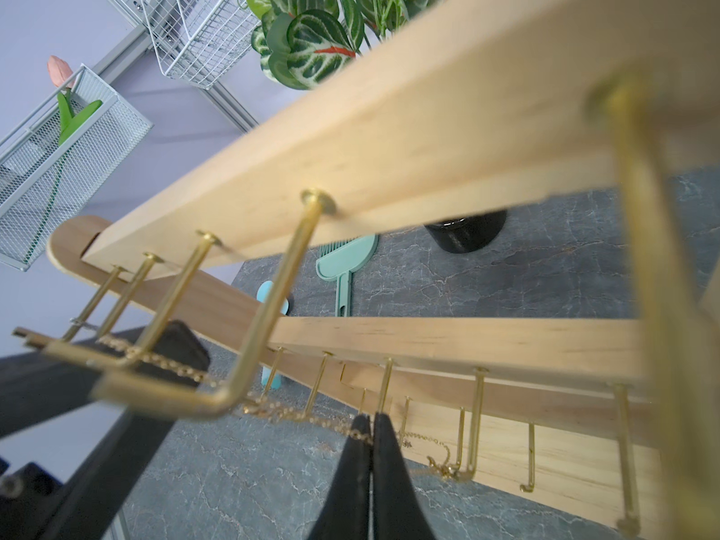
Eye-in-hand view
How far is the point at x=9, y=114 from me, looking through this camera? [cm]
48.4
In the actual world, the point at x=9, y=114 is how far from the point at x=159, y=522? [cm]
62.3
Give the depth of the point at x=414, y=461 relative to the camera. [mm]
274
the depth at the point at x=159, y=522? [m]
0.446
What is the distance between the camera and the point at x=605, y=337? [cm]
10.1
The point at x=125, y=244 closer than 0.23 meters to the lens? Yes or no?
yes
